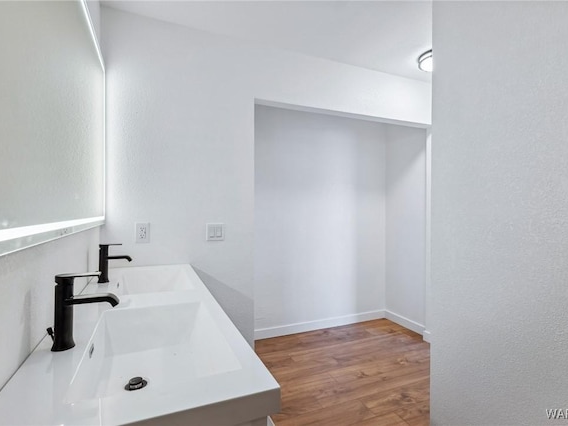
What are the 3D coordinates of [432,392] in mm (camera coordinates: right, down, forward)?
(637, 770, 1303)

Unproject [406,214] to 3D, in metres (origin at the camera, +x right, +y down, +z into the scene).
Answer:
(1.29, 0.01, 3.19)

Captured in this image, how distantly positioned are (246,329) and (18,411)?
163cm

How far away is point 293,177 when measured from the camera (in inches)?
118

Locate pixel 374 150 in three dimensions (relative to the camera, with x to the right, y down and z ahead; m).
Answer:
(1.01, -0.70, 3.38)

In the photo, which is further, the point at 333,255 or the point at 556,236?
the point at 333,255

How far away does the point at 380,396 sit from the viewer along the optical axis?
199 centimetres

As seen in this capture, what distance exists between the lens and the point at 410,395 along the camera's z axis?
2.02m

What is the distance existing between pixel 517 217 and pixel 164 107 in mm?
1842

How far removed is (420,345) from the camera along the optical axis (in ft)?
9.11

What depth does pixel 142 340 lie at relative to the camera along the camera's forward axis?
999 mm

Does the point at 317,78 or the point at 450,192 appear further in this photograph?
the point at 317,78

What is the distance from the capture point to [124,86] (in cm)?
176

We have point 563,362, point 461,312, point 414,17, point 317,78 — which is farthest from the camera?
point 317,78

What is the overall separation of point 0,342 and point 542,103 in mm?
1488

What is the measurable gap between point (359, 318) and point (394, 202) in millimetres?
1328

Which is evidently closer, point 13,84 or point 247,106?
point 13,84

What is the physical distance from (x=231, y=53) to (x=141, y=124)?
0.77m

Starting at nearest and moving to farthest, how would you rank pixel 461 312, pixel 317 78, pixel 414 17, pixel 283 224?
pixel 461 312 → pixel 414 17 → pixel 317 78 → pixel 283 224

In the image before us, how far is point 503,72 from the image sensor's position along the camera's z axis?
1.05 meters

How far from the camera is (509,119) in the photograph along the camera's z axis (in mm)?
1034

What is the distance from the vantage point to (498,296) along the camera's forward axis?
1064 millimetres

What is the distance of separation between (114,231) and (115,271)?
0.24 m
